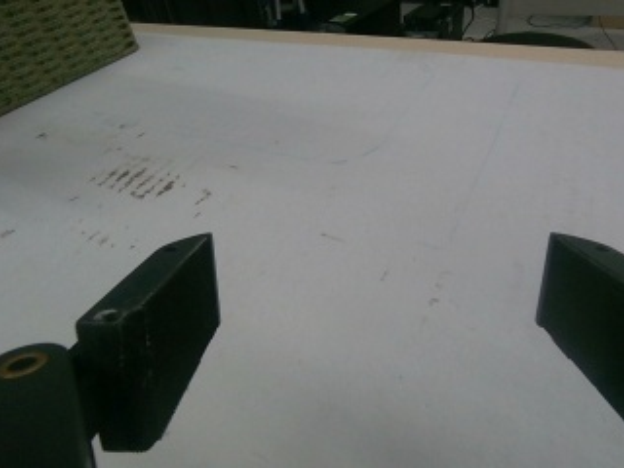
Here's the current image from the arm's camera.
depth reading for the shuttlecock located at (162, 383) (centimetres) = not in this picture
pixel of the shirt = no shirt in this image
the white mat located at (392, 176) observed depth (centimetres) = 26.8
